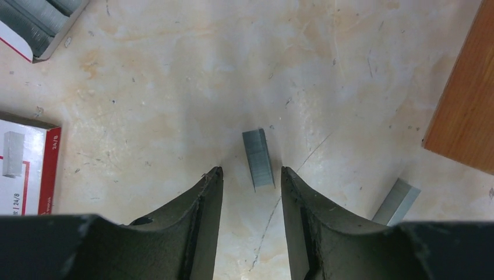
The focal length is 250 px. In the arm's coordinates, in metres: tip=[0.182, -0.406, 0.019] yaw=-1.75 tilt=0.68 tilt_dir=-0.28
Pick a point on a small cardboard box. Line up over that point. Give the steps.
Small cardboard box: pixel (30, 143)
Going straight down, the gripper lands at: (250, 170)
Gap right in the image ≈ -0.118 m
Gap up in the image ≈ 0.020 m
Image right, in the arm's axes = (cos(yaw), sin(yaw)) = (cos(-1.75), sin(-1.75)) = (-0.178, -0.984)
Image up, in the arm's axes = (-sin(yaw), cos(yaw)) = (0.984, -0.178)
Move = gap right × image right + gap up × image up = -0.118 × (-0.178, -0.984) + 0.020 × (0.984, -0.178) = (0.041, 0.113) m
New position = tip + move = (0.182, -0.406) + (0.041, 0.113) = (0.223, -0.293) m
Length of the move = √(0.041² + 0.113²) = 0.120 m
Lined up before moving (within 0.02 m)? 0.120 ≥ 0.02, so no
